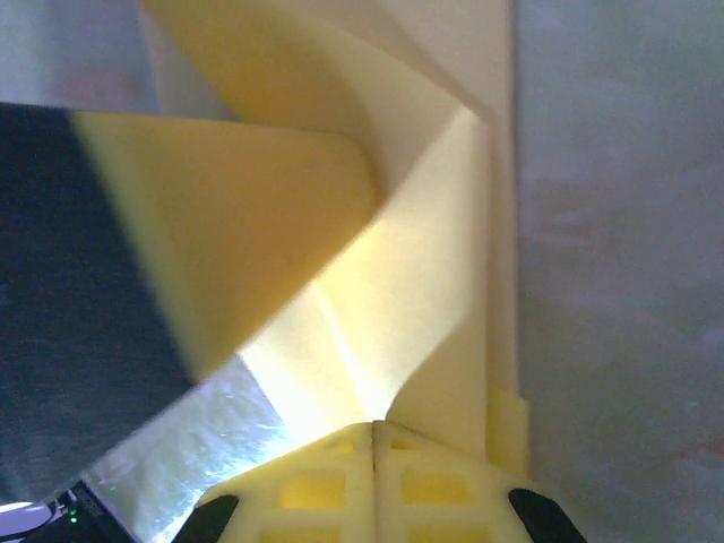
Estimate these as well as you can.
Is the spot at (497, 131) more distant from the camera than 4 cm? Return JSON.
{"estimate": true}
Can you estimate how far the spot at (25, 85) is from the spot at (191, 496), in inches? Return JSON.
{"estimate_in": 7.6}
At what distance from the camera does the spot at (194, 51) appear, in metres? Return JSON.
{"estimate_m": 0.103}
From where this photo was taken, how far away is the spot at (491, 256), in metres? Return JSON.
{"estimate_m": 0.070}
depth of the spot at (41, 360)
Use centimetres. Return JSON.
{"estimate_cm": 5.5}
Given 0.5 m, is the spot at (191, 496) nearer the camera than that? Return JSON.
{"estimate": true}
